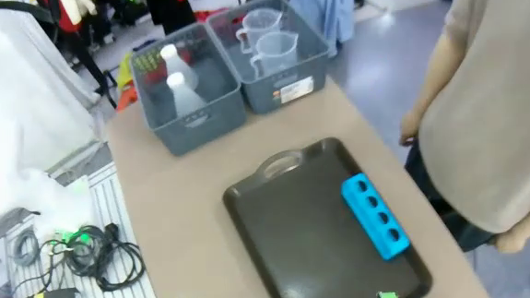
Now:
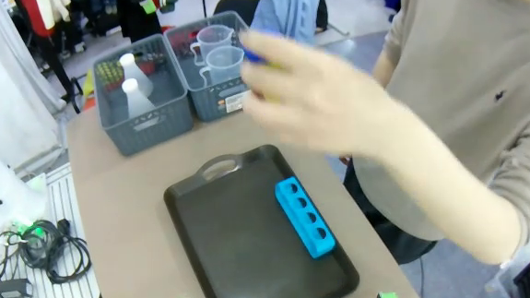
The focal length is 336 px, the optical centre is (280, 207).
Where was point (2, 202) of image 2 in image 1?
[42, 213]
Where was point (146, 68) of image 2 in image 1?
[186, 57]
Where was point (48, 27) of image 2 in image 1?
[75, 22]
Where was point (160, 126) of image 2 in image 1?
[212, 123]
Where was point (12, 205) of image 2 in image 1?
[53, 213]
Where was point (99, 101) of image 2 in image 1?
[141, 98]
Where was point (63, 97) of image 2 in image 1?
[96, 90]
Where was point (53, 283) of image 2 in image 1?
[103, 291]
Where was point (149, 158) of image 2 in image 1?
[202, 156]
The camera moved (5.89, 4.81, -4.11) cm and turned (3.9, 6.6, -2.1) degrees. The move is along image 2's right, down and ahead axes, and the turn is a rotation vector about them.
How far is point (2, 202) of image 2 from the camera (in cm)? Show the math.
Match in image 1: (42, 213)
Lens distortion: too large to triangulate
Estimated depth ≈ 69.6 cm
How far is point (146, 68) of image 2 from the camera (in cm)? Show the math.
Match in image 1: (186, 57)
Lens distortion: too large to triangulate
Estimated depth ≈ 90.5 cm
